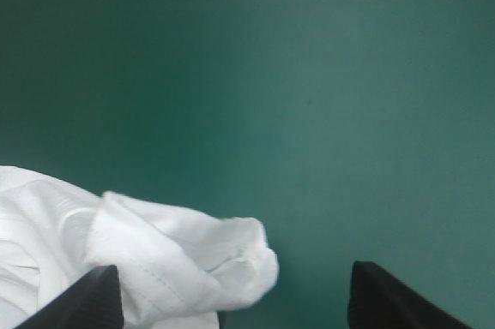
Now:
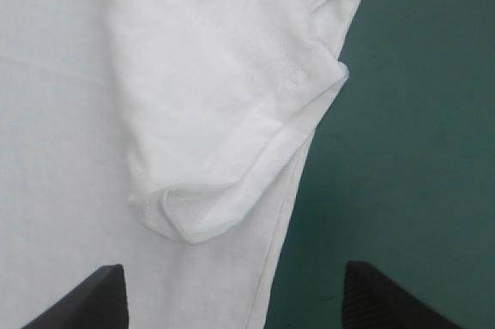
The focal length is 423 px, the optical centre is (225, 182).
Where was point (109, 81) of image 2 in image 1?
out of view
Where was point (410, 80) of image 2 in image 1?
out of view
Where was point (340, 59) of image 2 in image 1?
out of view
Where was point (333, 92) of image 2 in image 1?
out of view
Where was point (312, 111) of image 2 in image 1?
out of view
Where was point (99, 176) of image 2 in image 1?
out of view
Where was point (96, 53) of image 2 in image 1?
out of view
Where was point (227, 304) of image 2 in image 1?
out of view
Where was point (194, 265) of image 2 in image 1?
out of view
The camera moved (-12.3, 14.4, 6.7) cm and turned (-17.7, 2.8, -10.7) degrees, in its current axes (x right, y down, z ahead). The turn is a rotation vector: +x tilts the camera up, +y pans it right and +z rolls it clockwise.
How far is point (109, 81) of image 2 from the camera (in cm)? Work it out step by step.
Match in image 1: out of view, so can't triangulate
Estimated depth ≈ 28.1 cm
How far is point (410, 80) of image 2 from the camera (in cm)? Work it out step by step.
Match in image 1: out of view, so can't triangulate
Estimated depth ≈ 25.8 cm
